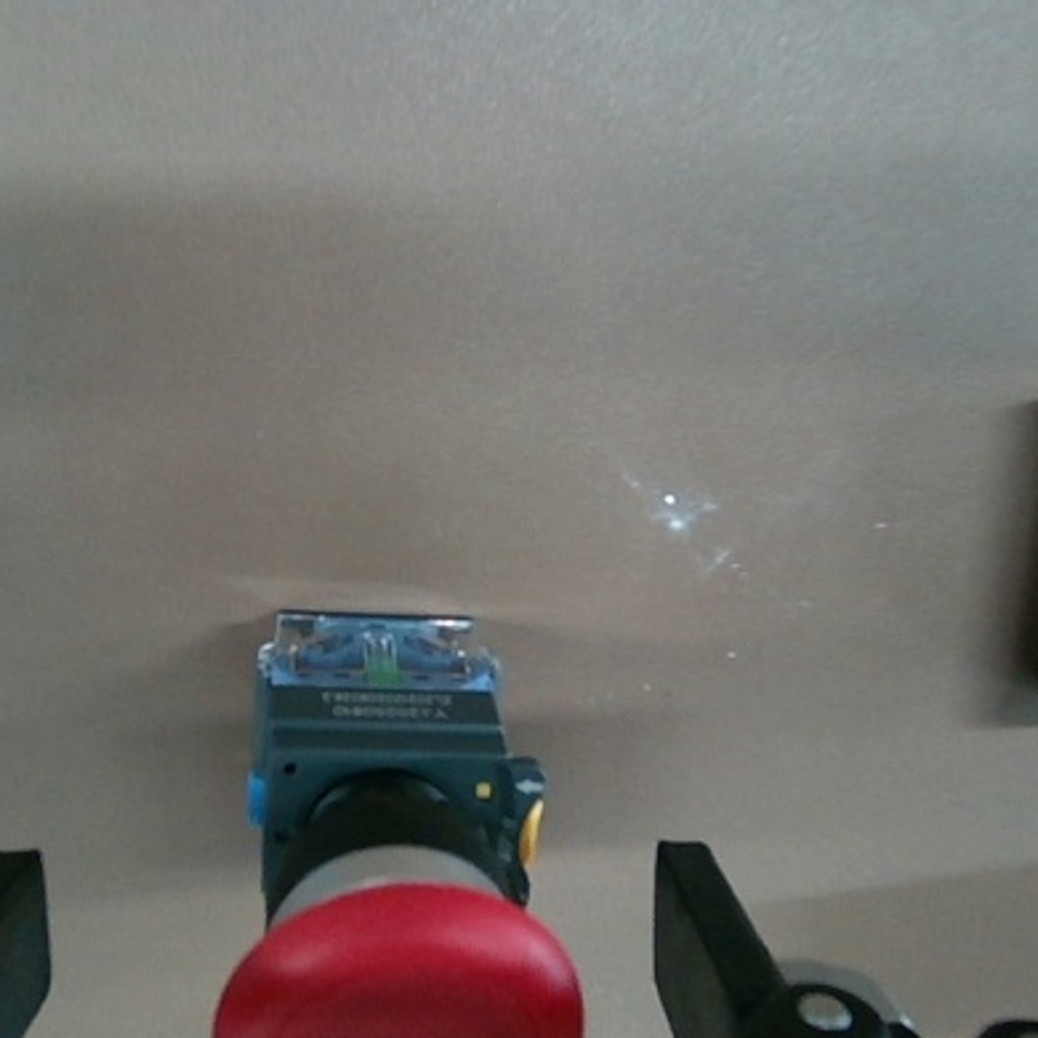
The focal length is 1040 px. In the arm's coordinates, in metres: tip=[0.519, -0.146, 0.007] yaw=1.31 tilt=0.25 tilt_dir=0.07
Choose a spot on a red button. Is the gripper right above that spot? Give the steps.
Red button: pixel (397, 994)
Where the gripper would land: (353, 802)
Offset right in the image ≈ 0.004 m
Offset up in the image ≈ 0.032 m, after correcting for the viewing angle (in raw pixels, the point is below the landing spot)
Image right, in the arm's axes = (cos(yaw), sin(yaw)) = (cos(1.31), sin(1.31)) = (0.258, 0.966)
Image up, in the arm's axes = (-sin(yaw), cos(yaw)) = (-0.966, 0.258)
Move = offset right × image right + offset up × image up = 0.004 × (0.258, 0.966) + 0.032 × (-0.966, 0.258) = (-0.030, 0.012) m
New position = tip + move = (0.519, -0.146) + (-0.030, 0.012) = (0.489, -0.134) m
Length of the move = √((-0.030)² + 0.012²) = 0.032 m
Lined up (within 0.02 m)? 0.032 ≥ 0.02, so no
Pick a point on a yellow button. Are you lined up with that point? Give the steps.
Yellow button: pixel (533, 815)
Where the gripper would land: (353, 802)
Offset right in the image ≈ 0.025 m
Offset up in the image ≈ 0.018 m
Image right, in the arm's axes = (cos(yaw), sin(yaw)) = (cos(1.31), sin(1.31)) = (0.258, 0.966)
Image up, in the arm's axes = (-sin(yaw), cos(yaw)) = (-0.966, 0.258)
Move = offset right × image right + offset up × image up = 0.025 × (0.258, 0.966) + 0.018 × (-0.966, 0.258) = (-0.011, 0.029) m
New position = tip + move = (0.519, -0.146) + (-0.011, 0.029) = (0.508, -0.117) m
Length of the move = √((-0.011)² + 0.029²) = 0.031 m
Lined up (within 0.02 m)? 0.031 ≥ 0.02, so no
